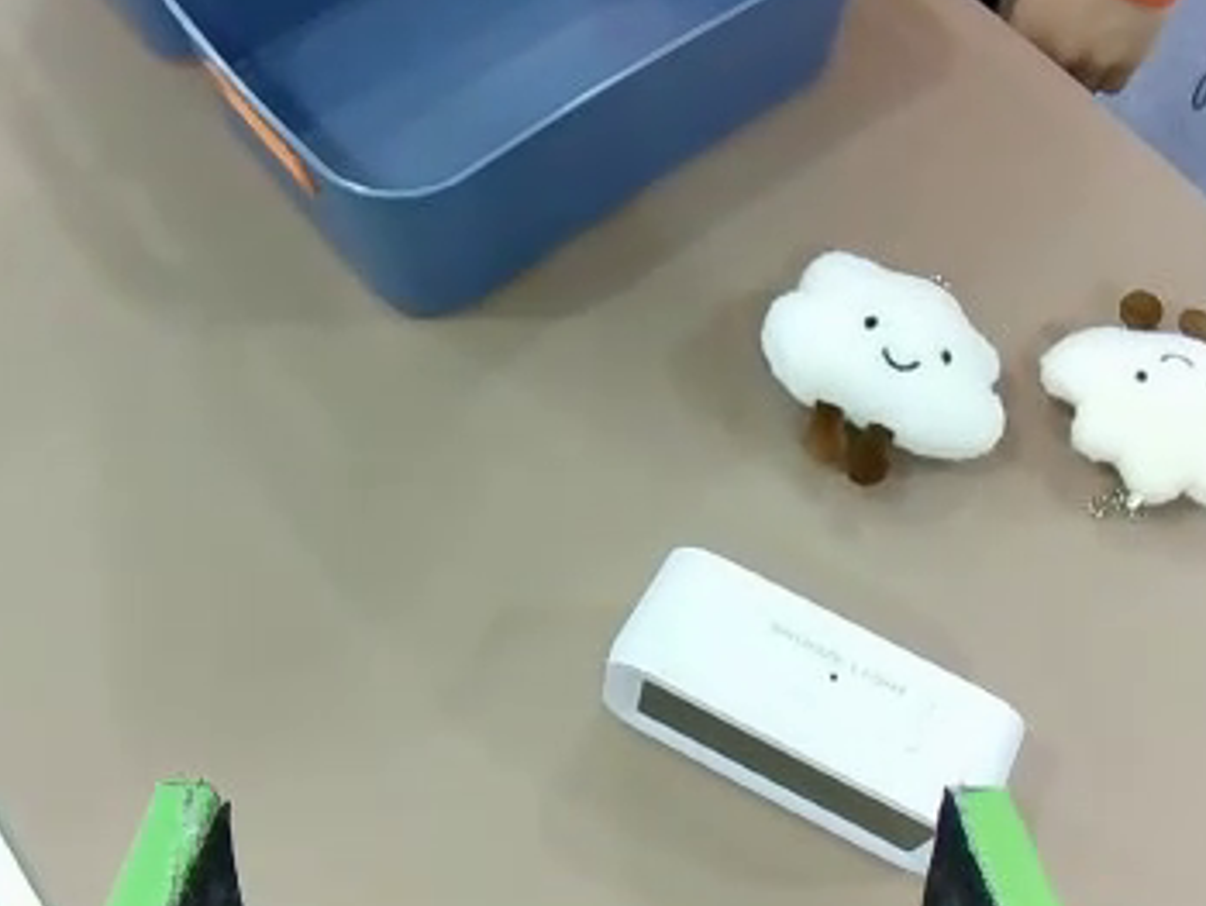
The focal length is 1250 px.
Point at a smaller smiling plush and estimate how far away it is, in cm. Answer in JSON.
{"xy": [890, 366], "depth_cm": 46.0}
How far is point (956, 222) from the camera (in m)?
0.54
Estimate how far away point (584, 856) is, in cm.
43.5
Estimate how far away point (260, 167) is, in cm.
56.5
